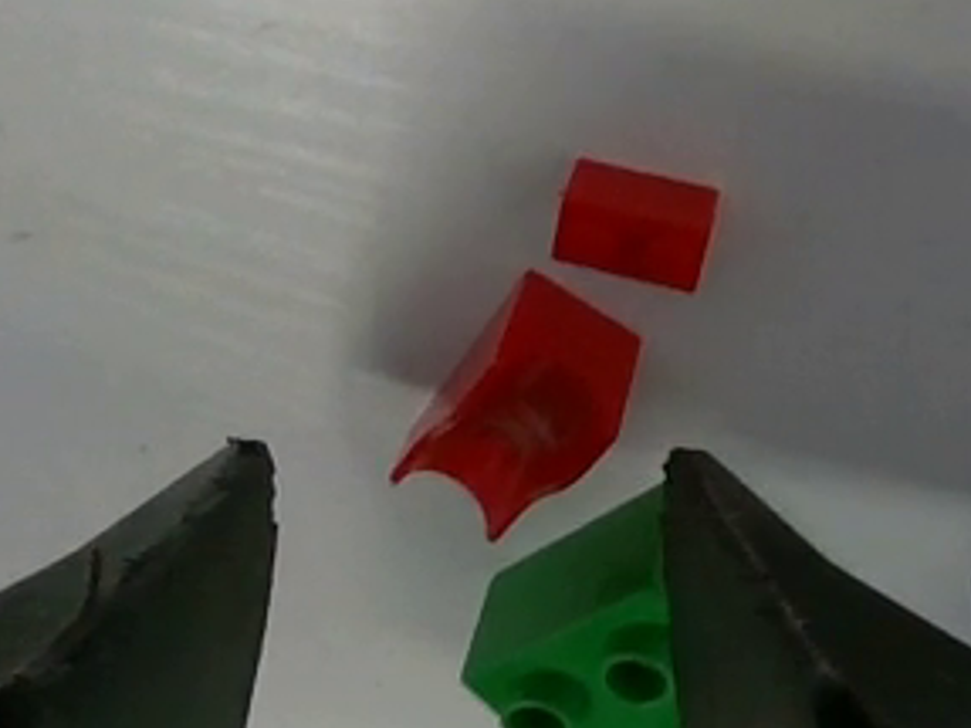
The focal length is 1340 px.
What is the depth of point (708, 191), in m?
0.14
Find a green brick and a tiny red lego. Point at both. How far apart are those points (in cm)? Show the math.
Green brick: at (570, 651), depth ≈ 16.0 cm
Tiny red lego: at (532, 404), depth ≈ 15.0 cm
Offset in the image plane ≈ 3.1 cm
Depth offset = 16.0 − 15.0 = 1.0 cm
Distance = √(offset in the image plane² + depth offset²) = √(3.1² + 1.0²) = 3.3 cm
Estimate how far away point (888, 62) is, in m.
0.13
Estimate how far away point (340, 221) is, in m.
0.15
